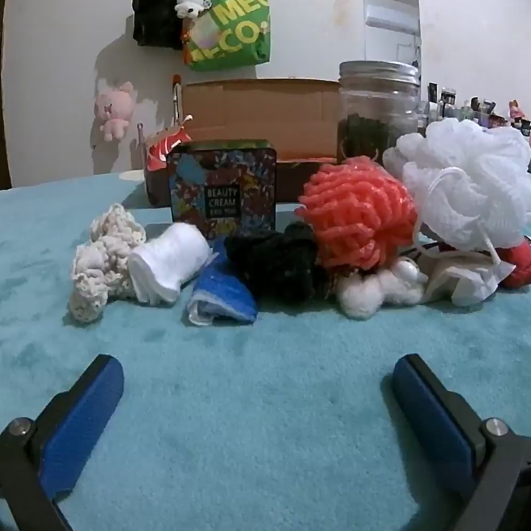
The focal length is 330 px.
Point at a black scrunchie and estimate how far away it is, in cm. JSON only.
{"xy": [278, 258], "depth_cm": 13.7}
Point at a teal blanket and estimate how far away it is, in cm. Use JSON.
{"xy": [257, 428], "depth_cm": 9.1}
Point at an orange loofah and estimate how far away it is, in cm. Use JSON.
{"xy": [358, 210], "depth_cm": 13.2}
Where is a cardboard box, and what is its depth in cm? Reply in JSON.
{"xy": [257, 109], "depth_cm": 48.8}
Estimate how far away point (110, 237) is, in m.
0.146
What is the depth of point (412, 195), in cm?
13.9
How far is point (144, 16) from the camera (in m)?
0.888
